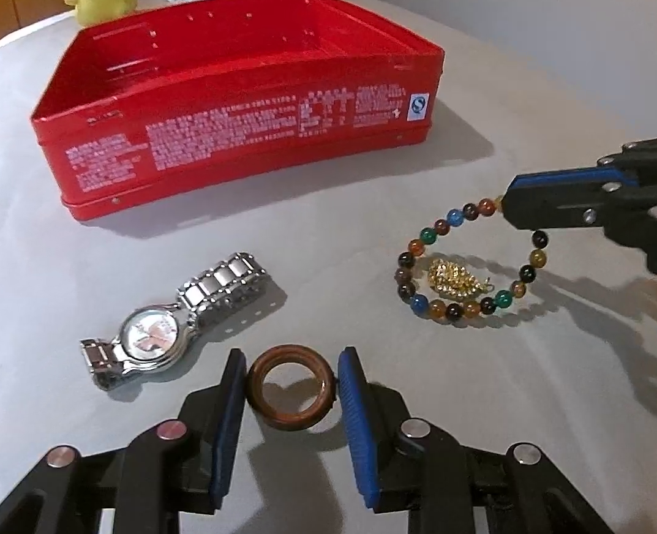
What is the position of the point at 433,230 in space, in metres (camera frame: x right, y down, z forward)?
(0.048, -0.016, 0.167)

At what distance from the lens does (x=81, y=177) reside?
161 mm

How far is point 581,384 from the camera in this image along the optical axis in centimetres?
14.0

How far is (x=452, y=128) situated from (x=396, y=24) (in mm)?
91

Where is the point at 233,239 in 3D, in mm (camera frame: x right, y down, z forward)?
(-46, -13, 179)

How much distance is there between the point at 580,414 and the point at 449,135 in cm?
21.0

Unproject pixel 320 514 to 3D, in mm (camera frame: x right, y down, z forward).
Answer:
(-1, 81, 105)

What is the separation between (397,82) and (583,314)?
0.168 metres

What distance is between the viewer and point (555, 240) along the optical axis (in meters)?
0.199

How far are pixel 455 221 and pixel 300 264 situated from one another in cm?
7.2

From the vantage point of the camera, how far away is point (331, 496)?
0.110 meters

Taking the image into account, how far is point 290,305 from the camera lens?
157 mm

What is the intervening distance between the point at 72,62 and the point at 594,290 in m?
0.391

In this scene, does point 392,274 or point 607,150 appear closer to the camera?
point 392,274

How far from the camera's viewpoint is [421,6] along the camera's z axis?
118.3cm

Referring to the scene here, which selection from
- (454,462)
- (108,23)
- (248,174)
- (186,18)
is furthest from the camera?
(186,18)

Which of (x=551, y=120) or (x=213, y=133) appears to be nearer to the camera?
(x=213, y=133)

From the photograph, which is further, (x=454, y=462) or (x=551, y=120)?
(x=551, y=120)

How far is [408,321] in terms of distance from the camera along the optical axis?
0.157m

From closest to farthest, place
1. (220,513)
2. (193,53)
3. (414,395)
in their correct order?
(220,513) < (414,395) < (193,53)

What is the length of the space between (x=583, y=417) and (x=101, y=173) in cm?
26.1

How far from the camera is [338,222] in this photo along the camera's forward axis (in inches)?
7.52

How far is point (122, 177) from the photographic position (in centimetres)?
17.4
